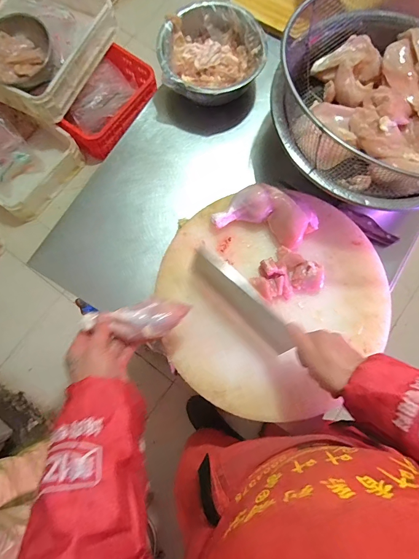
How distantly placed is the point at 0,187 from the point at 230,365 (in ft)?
4.644

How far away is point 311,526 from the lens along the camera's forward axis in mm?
225

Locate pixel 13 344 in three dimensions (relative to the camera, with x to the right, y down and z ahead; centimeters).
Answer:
(-81.6, 26.9, 141.9)

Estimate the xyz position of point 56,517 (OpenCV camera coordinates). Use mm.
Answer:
(-138, 215, 309)

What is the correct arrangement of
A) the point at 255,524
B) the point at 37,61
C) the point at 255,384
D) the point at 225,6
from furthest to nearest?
the point at 37,61 → the point at 225,6 → the point at 255,384 → the point at 255,524

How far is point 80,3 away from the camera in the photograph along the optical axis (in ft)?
4.687

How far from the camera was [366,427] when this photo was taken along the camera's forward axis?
0.414 metres

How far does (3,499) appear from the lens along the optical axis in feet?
3.043

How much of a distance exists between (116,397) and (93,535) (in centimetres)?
13.1

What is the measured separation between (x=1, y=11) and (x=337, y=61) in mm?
1465

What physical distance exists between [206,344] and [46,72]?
135.2 centimetres

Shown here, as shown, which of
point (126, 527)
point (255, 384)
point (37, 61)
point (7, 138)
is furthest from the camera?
point (7, 138)

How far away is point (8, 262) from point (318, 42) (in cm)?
140.7

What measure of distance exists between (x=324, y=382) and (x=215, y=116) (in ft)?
1.855

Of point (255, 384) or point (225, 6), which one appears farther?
point (225, 6)

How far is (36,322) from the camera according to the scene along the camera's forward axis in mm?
1471

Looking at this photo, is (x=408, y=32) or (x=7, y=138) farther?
(x=7, y=138)

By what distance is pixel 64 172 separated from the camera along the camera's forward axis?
1.439 m

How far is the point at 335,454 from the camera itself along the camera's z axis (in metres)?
0.345

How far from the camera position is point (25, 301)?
57.94 inches

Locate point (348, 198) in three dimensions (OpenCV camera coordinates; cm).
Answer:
(22.0, -12.9, 54.3)

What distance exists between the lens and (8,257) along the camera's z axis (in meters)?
1.470

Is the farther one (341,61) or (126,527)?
(341,61)
